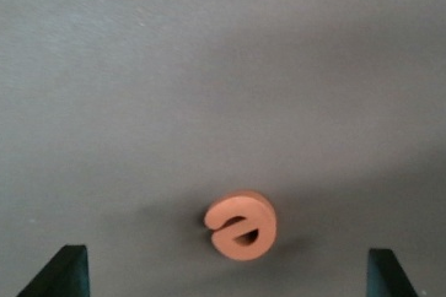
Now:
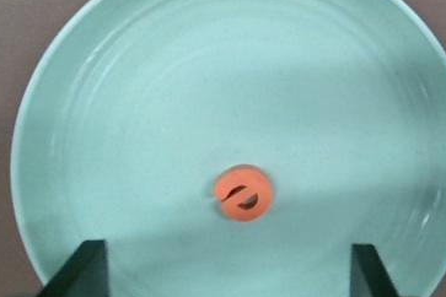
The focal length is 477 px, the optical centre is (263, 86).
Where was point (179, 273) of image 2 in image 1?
out of view
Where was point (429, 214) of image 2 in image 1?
out of view
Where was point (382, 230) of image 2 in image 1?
out of view
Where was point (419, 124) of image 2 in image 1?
out of view
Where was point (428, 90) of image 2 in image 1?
out of view
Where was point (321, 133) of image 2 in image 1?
out of view
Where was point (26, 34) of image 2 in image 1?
out of view
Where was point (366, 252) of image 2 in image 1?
on the gripper
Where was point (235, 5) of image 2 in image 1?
out of view
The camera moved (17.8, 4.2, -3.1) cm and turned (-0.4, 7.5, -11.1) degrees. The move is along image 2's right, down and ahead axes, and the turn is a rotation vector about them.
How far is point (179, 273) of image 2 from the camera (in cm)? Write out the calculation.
Match in image 1: out of view, so can't triangulate
Depth by eye: about 22.5 cm
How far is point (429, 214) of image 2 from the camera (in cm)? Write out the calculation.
Match in image 1: out of view, so can't triangulate
Depth by eye: about 21.9 cm
